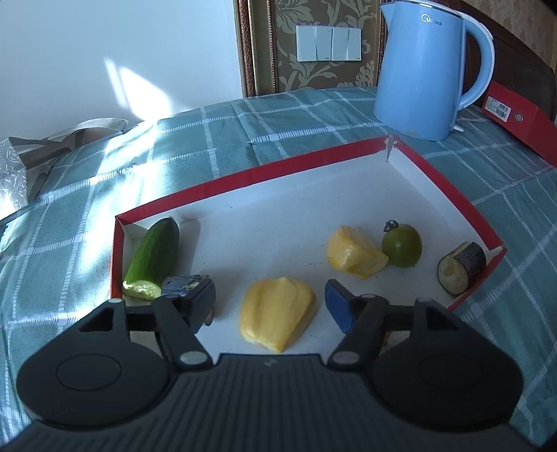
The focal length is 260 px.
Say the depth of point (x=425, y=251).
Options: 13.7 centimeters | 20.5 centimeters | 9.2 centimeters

20.5 centimeters

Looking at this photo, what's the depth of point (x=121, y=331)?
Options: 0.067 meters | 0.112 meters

0.067 meters

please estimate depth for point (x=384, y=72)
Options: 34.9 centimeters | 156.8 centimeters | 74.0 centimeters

34.9 centimeters

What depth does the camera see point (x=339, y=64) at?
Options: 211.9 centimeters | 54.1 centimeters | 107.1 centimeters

54.1 centimeters

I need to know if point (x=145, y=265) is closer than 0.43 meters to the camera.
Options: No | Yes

Yes

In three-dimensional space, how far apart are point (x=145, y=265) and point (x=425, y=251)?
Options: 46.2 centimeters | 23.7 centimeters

23.7 centimeters

